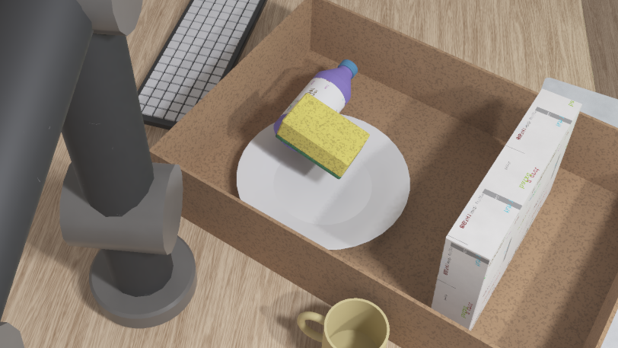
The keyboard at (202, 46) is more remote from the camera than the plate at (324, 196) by 0.177 m.
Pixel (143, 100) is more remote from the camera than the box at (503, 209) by 0.319 m.
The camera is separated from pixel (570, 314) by 1.004 m.
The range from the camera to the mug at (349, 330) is 0.977 m.
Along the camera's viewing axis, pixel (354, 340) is 0.968 m out.
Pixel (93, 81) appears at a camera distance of 0.662 m.
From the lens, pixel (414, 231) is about 1.076 m away.
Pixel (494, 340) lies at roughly 0.977 m from the camera.
